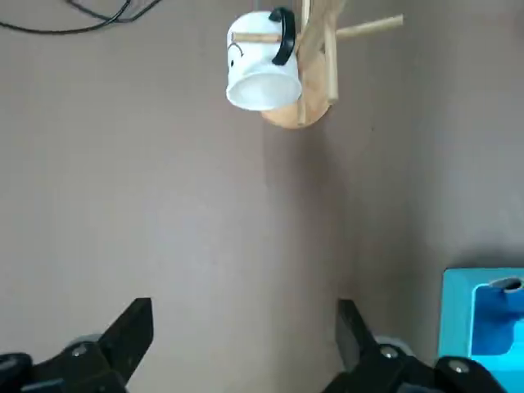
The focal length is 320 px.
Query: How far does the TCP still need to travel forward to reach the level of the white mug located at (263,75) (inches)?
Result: 9.3 in.
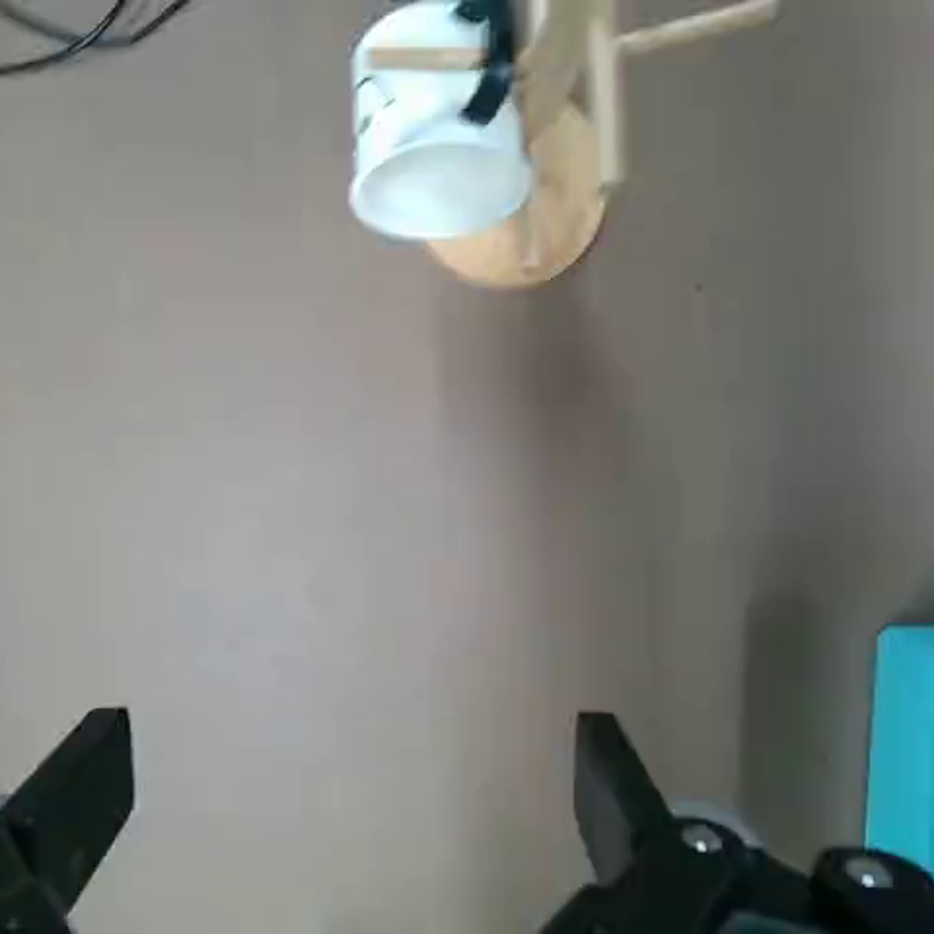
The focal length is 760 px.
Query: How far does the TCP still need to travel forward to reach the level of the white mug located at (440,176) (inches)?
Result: 10.2 in.
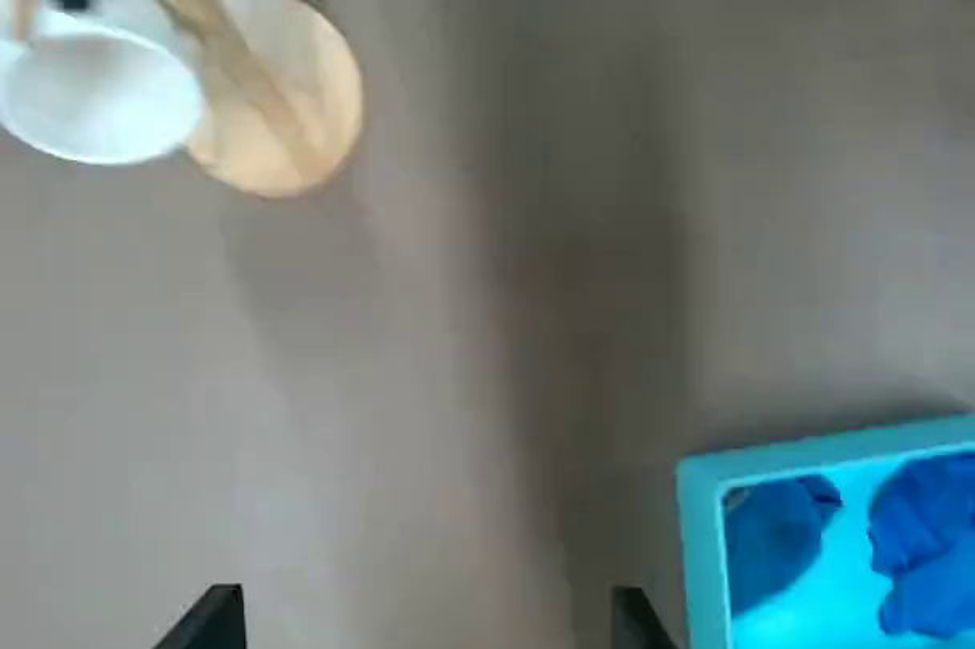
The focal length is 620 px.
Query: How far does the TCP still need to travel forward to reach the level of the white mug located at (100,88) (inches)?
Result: 7.3 in.
